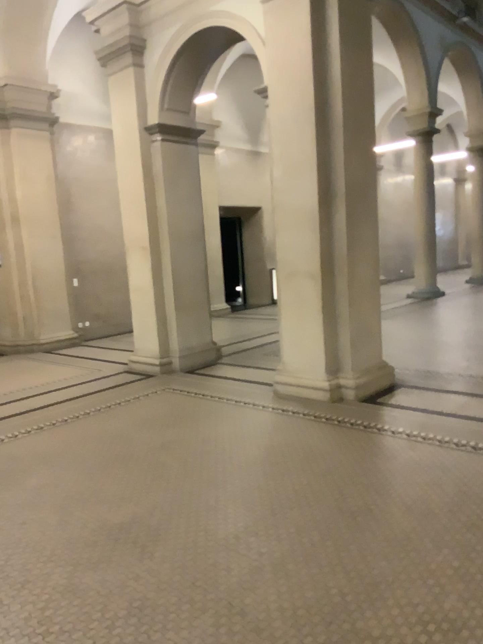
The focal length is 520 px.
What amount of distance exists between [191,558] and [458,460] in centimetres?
201

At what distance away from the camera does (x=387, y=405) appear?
192 inches

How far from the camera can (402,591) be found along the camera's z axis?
2316mm

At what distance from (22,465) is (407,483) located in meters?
2.81

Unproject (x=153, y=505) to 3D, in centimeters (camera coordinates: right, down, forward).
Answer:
(-54, 118, 325)

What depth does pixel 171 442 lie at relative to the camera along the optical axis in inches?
170

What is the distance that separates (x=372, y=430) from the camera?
14.3ft

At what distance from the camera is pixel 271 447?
13.4ft

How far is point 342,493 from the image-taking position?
325 centimetres

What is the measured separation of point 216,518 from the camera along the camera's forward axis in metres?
3.05

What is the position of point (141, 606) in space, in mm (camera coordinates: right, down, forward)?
(-442, 1294, 2330)

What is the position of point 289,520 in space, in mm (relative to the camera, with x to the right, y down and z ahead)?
(277, 1166, 2973)

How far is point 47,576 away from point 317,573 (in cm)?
133

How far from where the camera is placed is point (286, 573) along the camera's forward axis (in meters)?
2.49

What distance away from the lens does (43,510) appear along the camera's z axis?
10.8 ft
